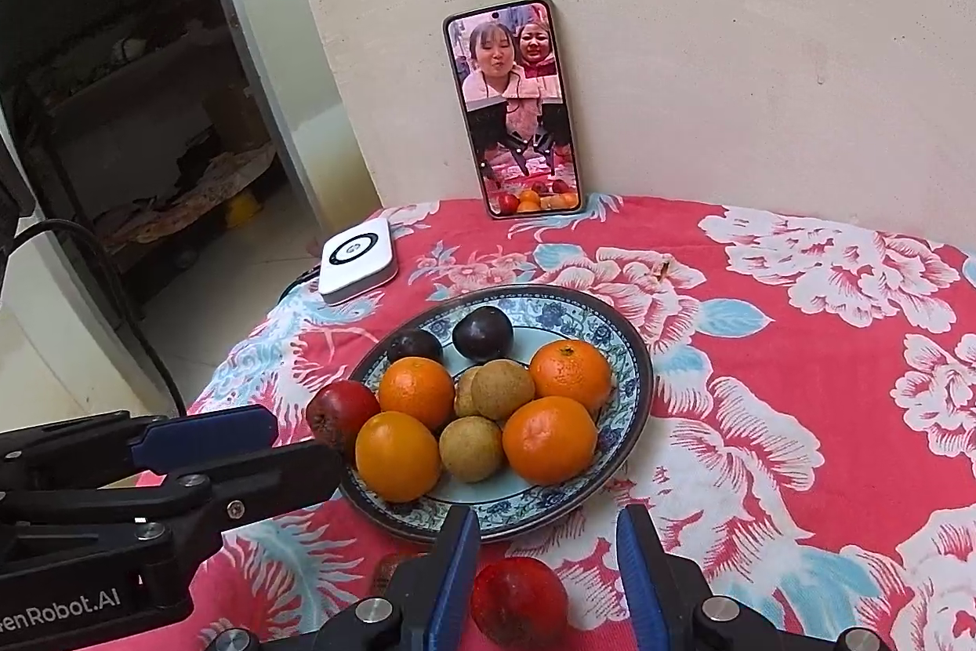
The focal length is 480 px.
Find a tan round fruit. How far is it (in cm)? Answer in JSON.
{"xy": [473, 453], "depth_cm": 17.7}
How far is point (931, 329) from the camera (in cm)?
20.2
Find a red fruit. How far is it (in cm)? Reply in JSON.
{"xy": [517, 594], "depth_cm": 13.1}
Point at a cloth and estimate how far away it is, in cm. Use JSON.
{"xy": [873, 438], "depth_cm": 17.0}
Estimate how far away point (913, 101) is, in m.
0.19
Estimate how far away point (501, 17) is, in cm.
24.1
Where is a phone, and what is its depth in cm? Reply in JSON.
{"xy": [503, 49], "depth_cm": 25.7}
